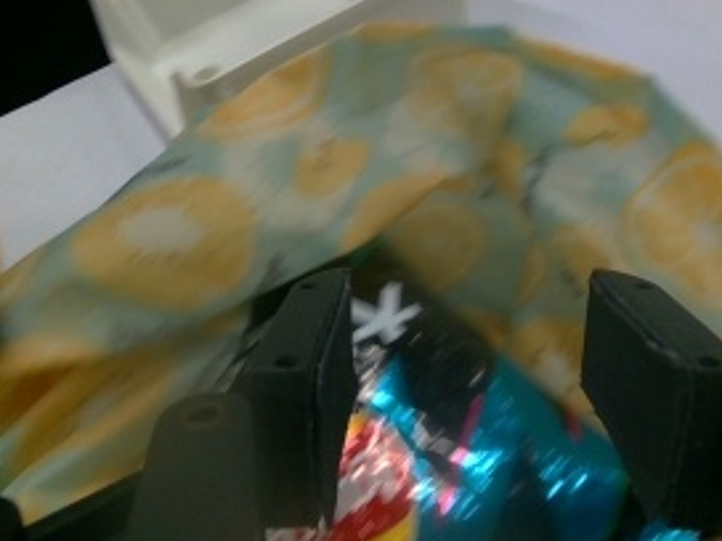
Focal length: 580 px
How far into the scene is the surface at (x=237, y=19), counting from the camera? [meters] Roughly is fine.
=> 0.55 m
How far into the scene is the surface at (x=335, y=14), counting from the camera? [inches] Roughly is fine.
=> 12 in
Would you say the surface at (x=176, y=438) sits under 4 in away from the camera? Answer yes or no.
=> yes
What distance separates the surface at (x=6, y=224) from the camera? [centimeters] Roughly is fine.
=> 42 cm
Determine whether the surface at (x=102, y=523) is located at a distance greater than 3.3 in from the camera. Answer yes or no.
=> no
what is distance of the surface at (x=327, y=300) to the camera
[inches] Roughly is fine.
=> 4 in
